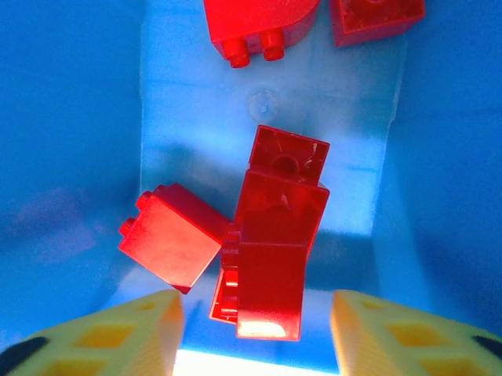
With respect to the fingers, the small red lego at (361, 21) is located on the right.
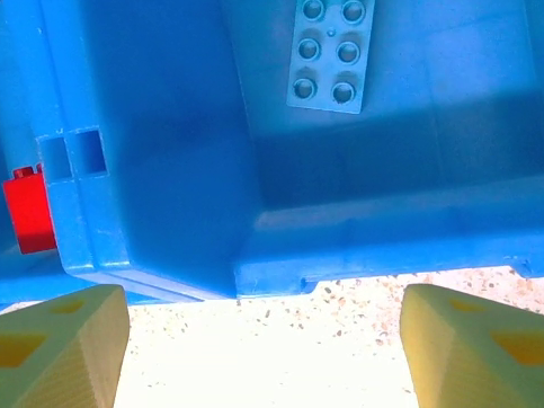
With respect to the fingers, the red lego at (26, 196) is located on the left.
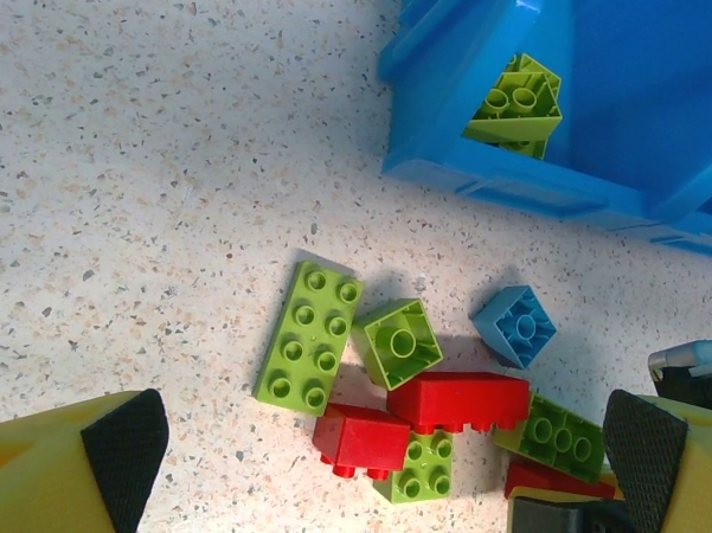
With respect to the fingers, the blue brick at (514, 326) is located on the right.
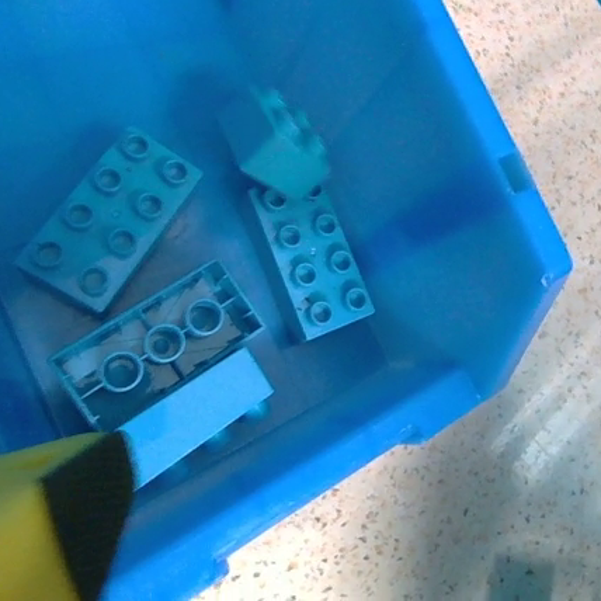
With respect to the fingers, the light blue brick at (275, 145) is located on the left.
